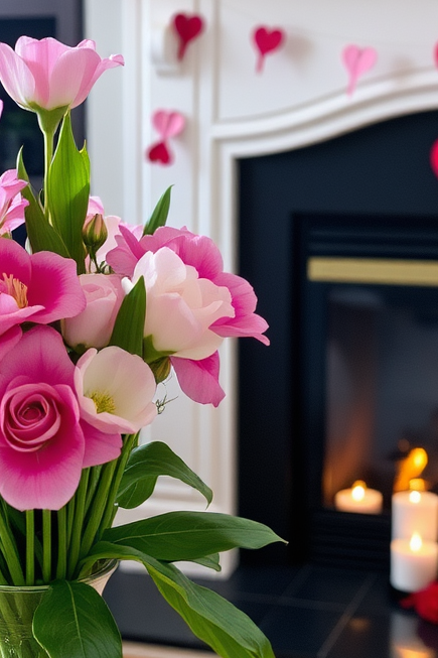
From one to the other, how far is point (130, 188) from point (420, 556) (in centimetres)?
99

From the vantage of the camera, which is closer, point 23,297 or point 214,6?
point 23,297

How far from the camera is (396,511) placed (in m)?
2.67

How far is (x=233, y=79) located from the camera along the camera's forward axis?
2654mm

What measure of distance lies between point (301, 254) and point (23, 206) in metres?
2.12

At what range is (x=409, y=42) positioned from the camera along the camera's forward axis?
2528 millimetres

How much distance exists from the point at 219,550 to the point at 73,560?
0.09 metres

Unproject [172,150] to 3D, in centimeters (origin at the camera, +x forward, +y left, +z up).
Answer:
(271, 10, 38)

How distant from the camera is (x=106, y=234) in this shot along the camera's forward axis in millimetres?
691

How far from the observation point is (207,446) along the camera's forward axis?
2.77 m

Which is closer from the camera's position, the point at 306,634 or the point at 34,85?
the point at 34,85

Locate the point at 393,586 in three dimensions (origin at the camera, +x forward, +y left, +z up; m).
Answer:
(2.70, -0.36, -0.54)

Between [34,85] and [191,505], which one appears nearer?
[34,85]

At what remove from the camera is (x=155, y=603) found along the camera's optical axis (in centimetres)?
262

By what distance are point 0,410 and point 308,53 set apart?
2113 millimetres

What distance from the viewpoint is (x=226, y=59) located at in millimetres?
2649

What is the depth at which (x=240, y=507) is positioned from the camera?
9.21ft

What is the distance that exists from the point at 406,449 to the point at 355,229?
0.50 metres

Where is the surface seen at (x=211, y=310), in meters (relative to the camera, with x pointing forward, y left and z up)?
(0.65, 0.00, 0.01)

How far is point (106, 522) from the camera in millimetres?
705

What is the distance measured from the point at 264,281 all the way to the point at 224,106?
0.38 metres
